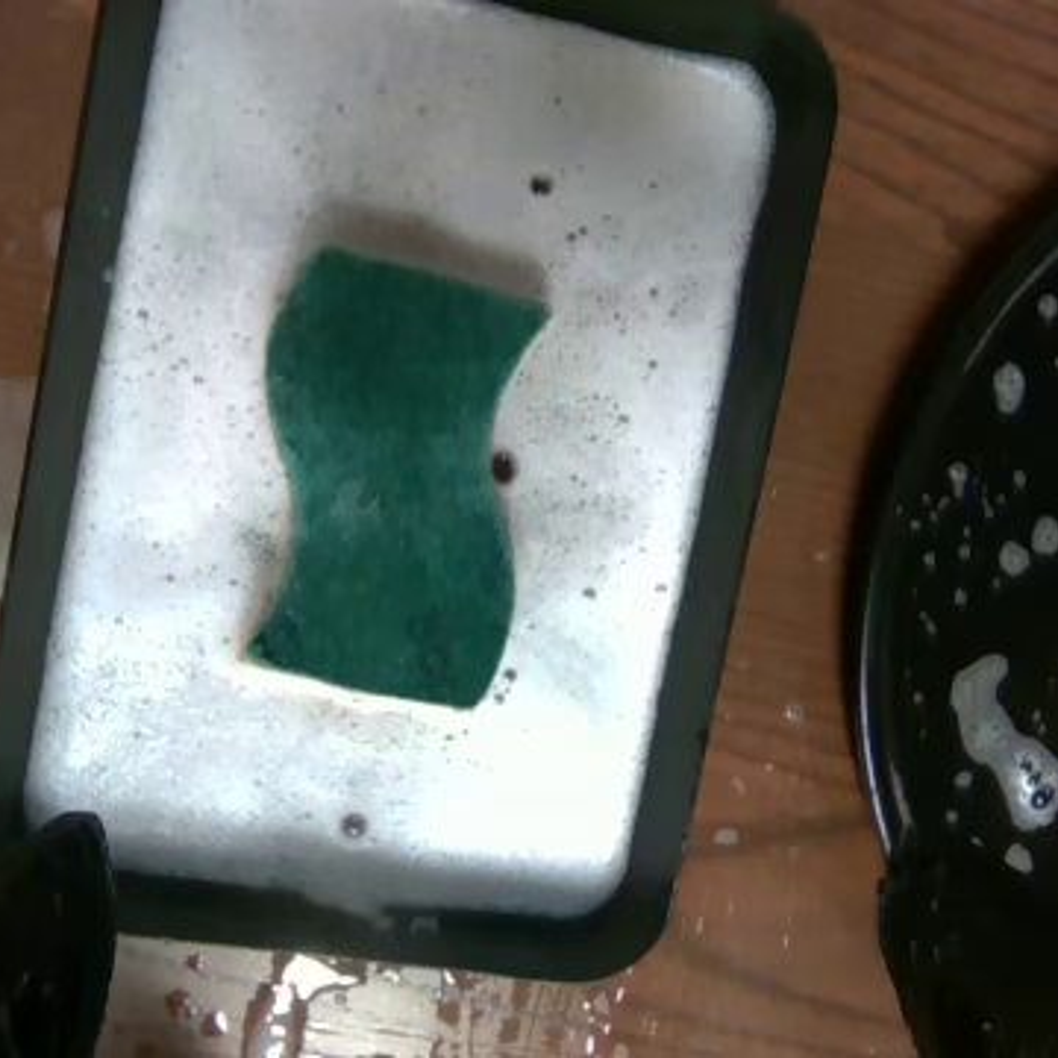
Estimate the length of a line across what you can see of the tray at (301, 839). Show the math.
True size ~ 19.9 cm
Edges: (40, 402), (750, 518)
Apparent size = sqrt((750 - 40)**2 + (518 - 402)**2) = 719 px
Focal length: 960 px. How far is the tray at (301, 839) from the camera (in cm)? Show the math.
Depth = focal length * true size / apparent size = 960 * 19.9 / 719 = 26.6 cm
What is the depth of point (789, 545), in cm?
30.6
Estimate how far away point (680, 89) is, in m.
0.276
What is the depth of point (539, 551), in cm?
28.0
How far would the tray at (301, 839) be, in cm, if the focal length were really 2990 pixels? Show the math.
Depth = focal length * true size / apparent size = 2990 * 19.9 / 719 = 82.8 cm
